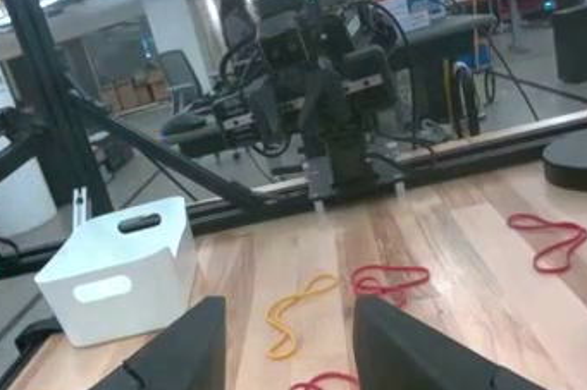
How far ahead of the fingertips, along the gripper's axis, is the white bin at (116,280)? 38.0 centimetres
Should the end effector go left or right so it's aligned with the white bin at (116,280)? left
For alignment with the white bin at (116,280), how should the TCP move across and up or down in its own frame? 12.6 centimetres left; 18.1 centimetres down
